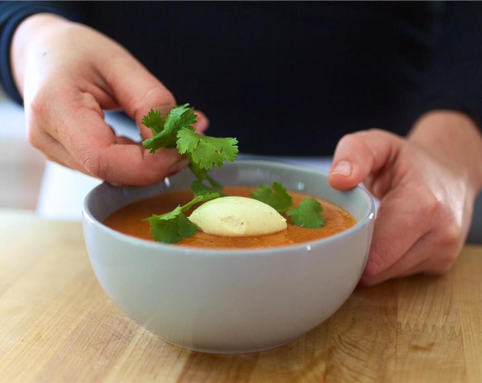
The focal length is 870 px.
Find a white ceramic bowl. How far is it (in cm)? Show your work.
Location: (230, 275)
Opposite edges: (95, 271), (365, 261)
Apparent size = sqrt((365 - 95)**2 + (271 - 261)**2) = 270 px
True size ~ 14.3 cm
Depth = focal length * true size / apparent size = 870 * 14.3 / 270 = 46.1 cm
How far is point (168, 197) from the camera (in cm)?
58.2
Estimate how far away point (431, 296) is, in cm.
56.1
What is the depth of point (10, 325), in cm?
51.9
